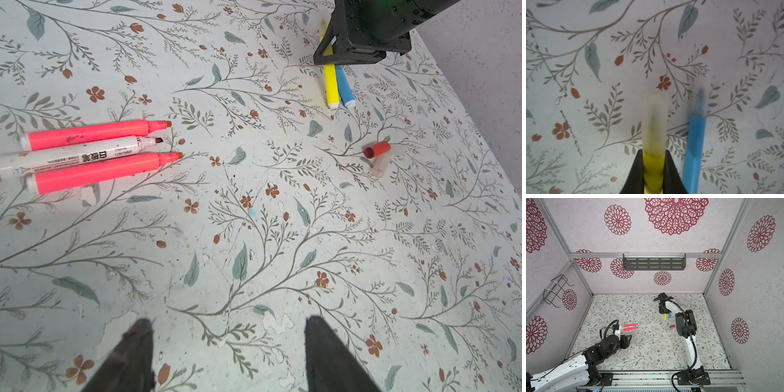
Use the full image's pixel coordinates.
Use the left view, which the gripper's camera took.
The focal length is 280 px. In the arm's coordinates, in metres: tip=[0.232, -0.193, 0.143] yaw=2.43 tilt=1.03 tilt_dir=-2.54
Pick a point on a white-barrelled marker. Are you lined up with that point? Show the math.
White-barrelled marker: pixel (78, 158)
Going straight down, the gripper lands at: (152, 340)
Gap right in the picture: about -0.075 m
Gap up in the picture: about 0.119 m
Picture right, in the arm's axes = (cos(yaw), sin(yaw)) = (cos(2.43), sin(2.43)) = (-0.757, 0.653)
Picture up, in the arm's axes = (-sin(yaw), cos(yaw)) = (-0.653, -0.757)
Move = gap right * picture right + gap up * picture up = -0.075 * (-0.757, 0.653) + 0.119 * (-0.653, -0.757) = (-0.021, -0.139) m
Target = tip + move = (0.232, -0.193) + (-0.021, -0.139) = (0.211, -0.332) m
Length of the move = sqrt((-0.021)^2 + (-0.139)^2) = 0.141 m
Lined up (within 0.02 m)? 0.141 >= 0.02, so no
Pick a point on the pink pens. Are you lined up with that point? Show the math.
Pink pens: pixel (96, 134)
Going straight down, the gripper lands at: (152, 340)
Gap right in the picture: about -0.067 m
Gap up in the picture: about 0.143 m
Picture right, in the arm's axes = (cos(yaw), sin(yaw)) = (cos(2.43), sin(2.43)) = (-0.757, 0.653)
Picture up, in the arm's axes = (-sin(yaw), cos(yaw)) = (-0.653, -0.757)
Move = gap right * picture right + gap up * picture up = -0.067 * (-0.757, 0.653) + 0.143 * (-0.653, -0.757) = (-0.043, -0.152) m
Target = tip + move = (0.232, -0.193) + (-0.043, -0.152) = (0.189, -0.345) m
Length of the move = sqrt((-0.043)^2 + (-0.152)^2) = 0.158 m
Lined up (within 0.02 m)? 0.158 >= 0.02, so no
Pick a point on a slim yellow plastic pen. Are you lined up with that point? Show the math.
Slim yellow plastic pen: pixel (331, 86)
Going straight down, the gripper lands at: (152, 340)
Gap right in the picture: about 0.213 m
Gap up in the picture: about 0.296 m
Picture right, in the arm's axes = (cos(yaw), sin(yaw)) = (cos(2.43), sin(2.43)) = (-0.757, 0.653)
Picture up, in the arm's axes = (-sin(yaw), cos(yaw)) = (-0.653, -0.757)
Move = gap right * picture right + gap up * picture up = 0.213 * (-0.757, 0.653) + 0.296 * (-0.653, -0.757) = (-0.355, -0.085) m
Target = tip + move = (0.232, -0.193) + (-0.355, -0.085) = (-0.123, -0.278) m
Length of the move = sqrt((-0.355)^2 + (-0.085)^2) = 0.365 m
Lined up (within 0.02 m)? 0.365 >= 0.02, so no
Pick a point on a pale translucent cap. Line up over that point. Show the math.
Pale translucent cap: pixel (378, 170)
Going straight down, the gripper lands at: (152, 340)
Gap right in the picture: about 0.274 m
Gap up in the picture: about 0.185 m
Picture right, in the arm's axes = (cos(yaw), sin(yaw)) = (cos(2.43), sin(2.43)) = (-0.757, 0.653)
Picture up, in the arm's axes = (-sin(yaw), cos(yaw)) = (-0.653, -0.757)
Move = gap right * picture right + gap up * picture up = 0.274 * (-0.757, 0.653) + 0.185 * (-0.653, -0.757) = (-0.328, 0.039) m
Target = tip + move = (0.232, -0.193) + (-0.328, 0.039) = (-0.096, -0.154) m
Length of the move = sqrt((-0.328)^2 + 0.039^2) = 0.330 m
Lined up to begin with (within 0.02 m)? 0.330 >= 0.02, so no
